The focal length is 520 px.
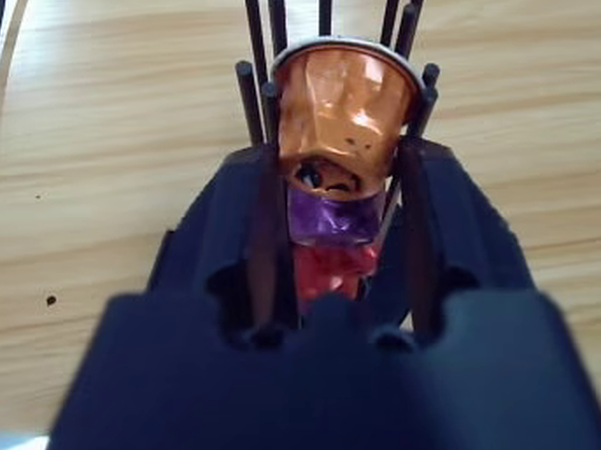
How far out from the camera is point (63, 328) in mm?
289

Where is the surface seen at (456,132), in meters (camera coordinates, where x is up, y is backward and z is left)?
(0.061, -0.332, -0.102)

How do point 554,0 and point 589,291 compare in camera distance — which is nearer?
point 589,291

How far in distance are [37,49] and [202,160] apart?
14.4 cm

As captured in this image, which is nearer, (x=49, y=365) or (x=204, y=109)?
(x=49, y=365)

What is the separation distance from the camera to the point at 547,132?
0.332 m

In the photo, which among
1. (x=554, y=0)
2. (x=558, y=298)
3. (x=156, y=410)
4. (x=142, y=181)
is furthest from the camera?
(x=554, y=0)

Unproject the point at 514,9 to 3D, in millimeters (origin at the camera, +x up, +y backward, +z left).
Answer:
(162, -370, -161)

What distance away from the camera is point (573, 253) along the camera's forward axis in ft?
0.997

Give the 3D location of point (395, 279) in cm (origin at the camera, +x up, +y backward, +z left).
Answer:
(-2.9, -28.3, -5.1)

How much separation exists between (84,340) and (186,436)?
10.32 inches

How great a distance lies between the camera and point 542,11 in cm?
36.9

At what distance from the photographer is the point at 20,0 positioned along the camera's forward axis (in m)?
0.368

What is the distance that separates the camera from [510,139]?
0.330 m

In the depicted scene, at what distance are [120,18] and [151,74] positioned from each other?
0.056 m

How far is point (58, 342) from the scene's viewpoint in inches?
11.27

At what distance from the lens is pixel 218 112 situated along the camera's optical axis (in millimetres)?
336

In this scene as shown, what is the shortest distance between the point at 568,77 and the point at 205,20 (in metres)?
0.260

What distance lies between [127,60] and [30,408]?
0.216 metres

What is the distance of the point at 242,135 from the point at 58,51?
142 mm

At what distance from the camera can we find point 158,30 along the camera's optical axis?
14.15 inches

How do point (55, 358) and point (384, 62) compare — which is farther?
point (55, 358)

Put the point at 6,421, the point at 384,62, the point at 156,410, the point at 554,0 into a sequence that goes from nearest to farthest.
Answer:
the point at 156,410 < the point at 384,62 < the point at 6,421 < the point at 554,0
